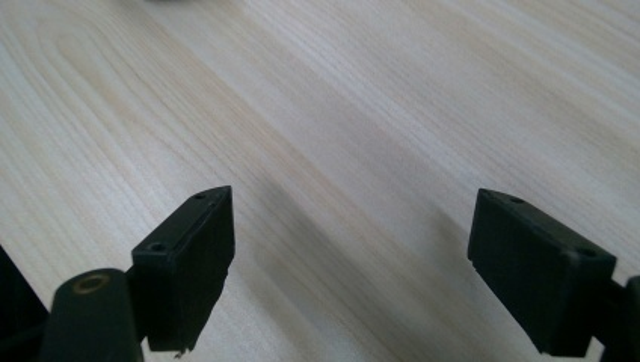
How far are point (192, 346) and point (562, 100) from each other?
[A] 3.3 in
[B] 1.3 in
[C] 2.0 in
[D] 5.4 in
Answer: [D] 5.4 in
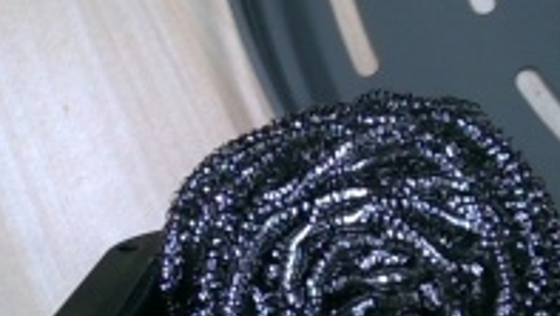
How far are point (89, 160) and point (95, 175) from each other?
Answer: 0.2 in
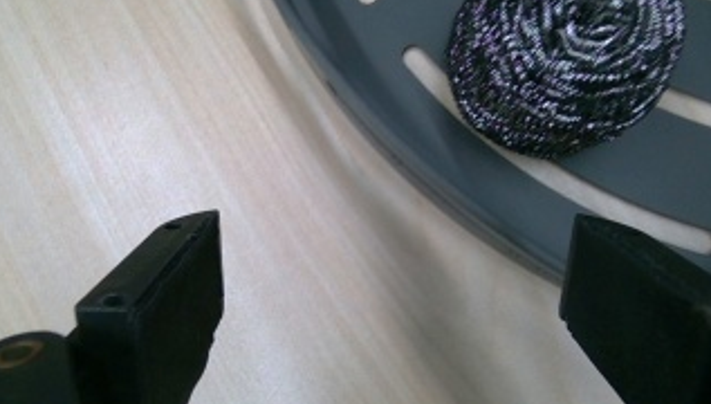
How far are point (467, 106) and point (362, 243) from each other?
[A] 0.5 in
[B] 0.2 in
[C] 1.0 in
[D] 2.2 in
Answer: [D] 2.2 in
